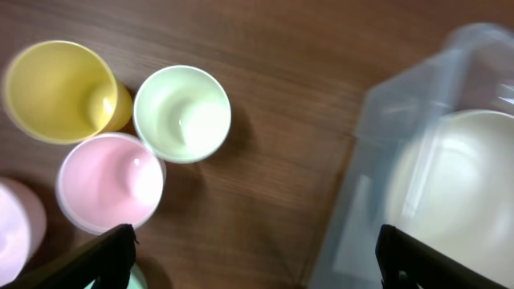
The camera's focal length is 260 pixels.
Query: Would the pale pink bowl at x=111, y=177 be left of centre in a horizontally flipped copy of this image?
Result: no
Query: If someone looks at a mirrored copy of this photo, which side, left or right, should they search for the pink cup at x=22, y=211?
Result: right
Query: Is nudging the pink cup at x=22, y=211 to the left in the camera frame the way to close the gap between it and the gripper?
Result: no
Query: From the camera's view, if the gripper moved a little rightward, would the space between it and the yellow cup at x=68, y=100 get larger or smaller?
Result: larger
